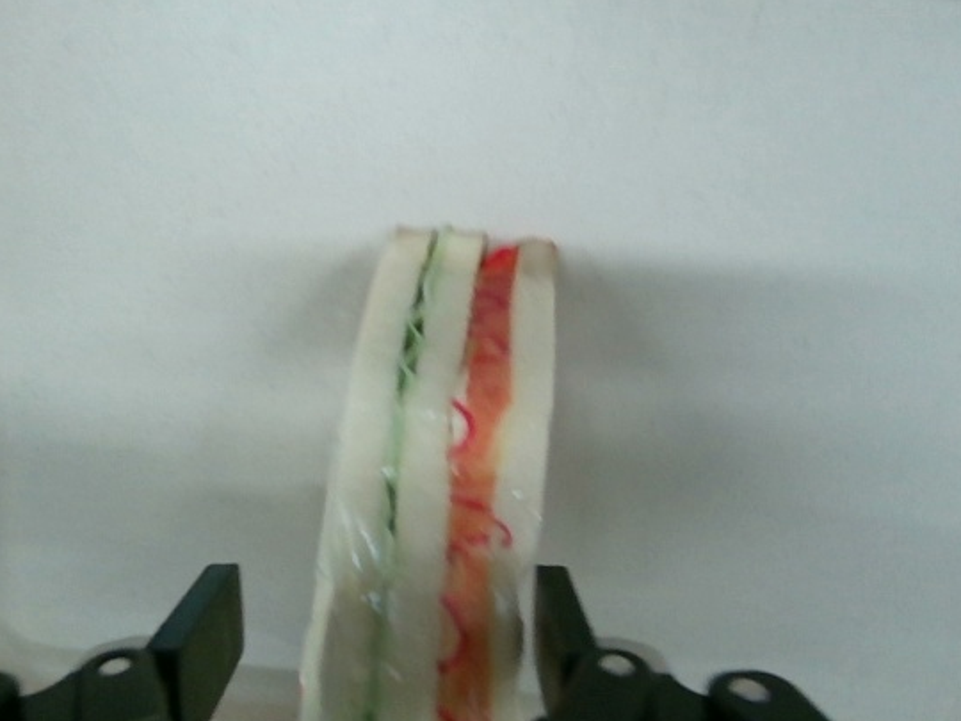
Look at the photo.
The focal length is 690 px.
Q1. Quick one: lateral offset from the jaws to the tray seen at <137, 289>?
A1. left: 7.9 cm

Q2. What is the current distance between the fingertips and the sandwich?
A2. 2.8 cm

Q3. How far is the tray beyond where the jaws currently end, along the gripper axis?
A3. 5.6 cm

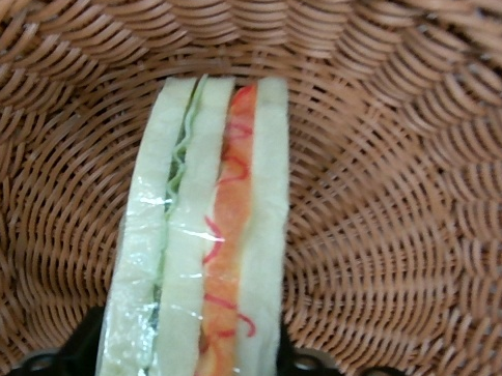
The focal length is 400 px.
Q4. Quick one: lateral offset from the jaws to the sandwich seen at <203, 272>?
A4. right: 0.8 cm

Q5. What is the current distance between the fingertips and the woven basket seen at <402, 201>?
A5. 10.6 cm

